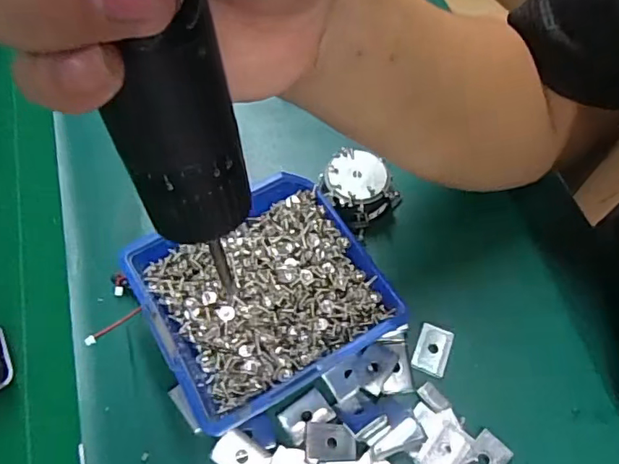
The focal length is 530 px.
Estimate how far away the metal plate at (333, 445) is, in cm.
28.5
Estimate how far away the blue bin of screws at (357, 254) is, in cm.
30.2
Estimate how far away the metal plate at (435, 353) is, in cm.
31.5
